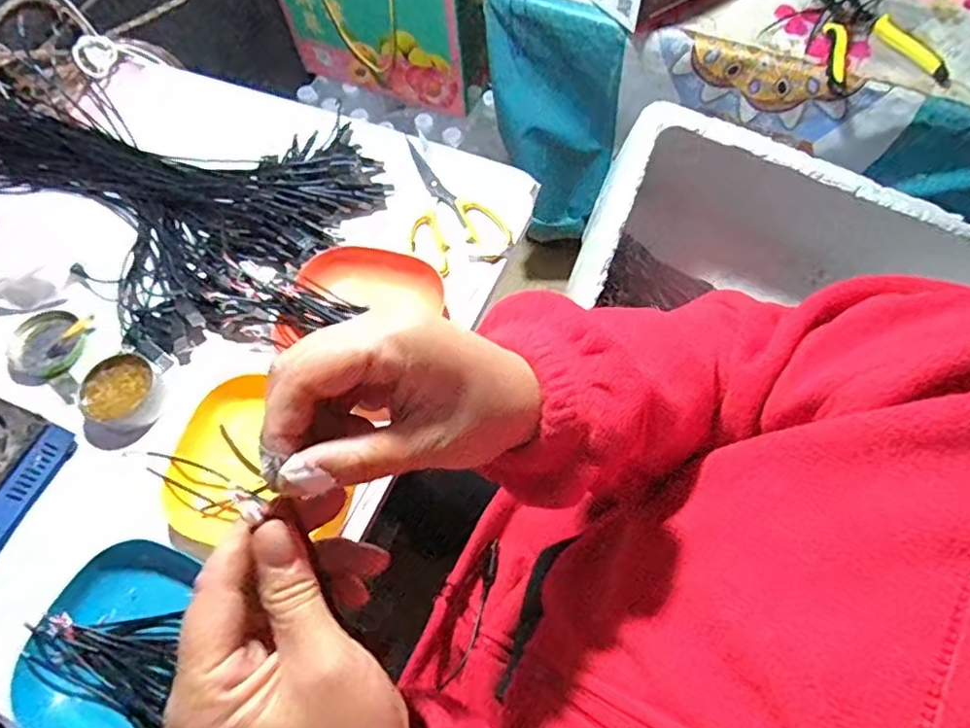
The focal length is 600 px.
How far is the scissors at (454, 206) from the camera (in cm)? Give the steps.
Opposite edges: (408, 136), (491, 264)
Physical size parallel to the image plane ≈ 15.1 cm
Size in the image = √((491 − 408)² + (264 − 136)²) = 153 px
Distance = focal length × physical size / size in the image = 600 × 15.1 / 153 = 59.2 cm
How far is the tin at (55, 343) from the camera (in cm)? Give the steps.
Opposite edges: (8, 347), (84, 347)
Physical size parallel to the image plane ≈ 6.9 cm
Size in the image = 84 − 8 = 76 px
Distance = focal length × physical size / size in the image = 600 × 6.9 / 76 = 54.5 cm
